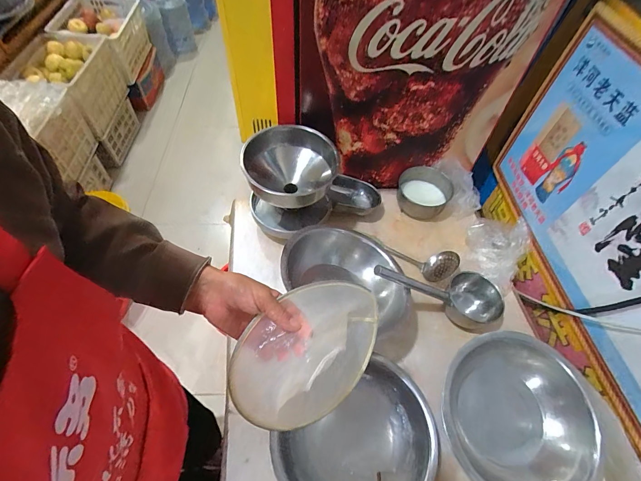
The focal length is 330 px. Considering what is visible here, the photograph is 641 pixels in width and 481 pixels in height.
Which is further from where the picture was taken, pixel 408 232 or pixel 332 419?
pixel 408 232

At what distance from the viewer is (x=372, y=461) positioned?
27.53 inches

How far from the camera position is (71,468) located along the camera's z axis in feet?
0.781

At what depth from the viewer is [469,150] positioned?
105.2cm

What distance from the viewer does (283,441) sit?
710 millimetres

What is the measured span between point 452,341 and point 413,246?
29.5cm

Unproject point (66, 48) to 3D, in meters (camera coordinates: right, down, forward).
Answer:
(-1.379, -1.043, 1.806)

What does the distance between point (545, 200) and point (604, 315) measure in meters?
0.323

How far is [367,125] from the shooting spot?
96.4 cm

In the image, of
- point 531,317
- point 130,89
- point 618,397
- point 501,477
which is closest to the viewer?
point 501,477

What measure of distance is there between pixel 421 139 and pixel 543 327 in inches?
24.84

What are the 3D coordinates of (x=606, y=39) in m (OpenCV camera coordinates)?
(0.616, -0.432, 0.715)

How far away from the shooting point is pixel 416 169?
1.082 meters

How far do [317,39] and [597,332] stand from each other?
939 millimetres

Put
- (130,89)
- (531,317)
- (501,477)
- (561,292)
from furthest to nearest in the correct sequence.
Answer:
1. (130,89)
2. (531,317)
3. (561,292)
4. (501,477)

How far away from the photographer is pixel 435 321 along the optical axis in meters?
0.912

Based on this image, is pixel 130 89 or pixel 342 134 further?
pixel 130 89

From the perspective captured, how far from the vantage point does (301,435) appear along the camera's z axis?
0.724m

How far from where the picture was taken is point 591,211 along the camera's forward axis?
2.475ft

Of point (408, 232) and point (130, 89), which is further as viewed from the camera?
point (130, 89)

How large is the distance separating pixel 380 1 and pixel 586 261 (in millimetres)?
759

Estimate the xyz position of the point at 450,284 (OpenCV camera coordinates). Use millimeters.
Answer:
(359, 121, 918)

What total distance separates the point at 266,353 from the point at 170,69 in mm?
2665
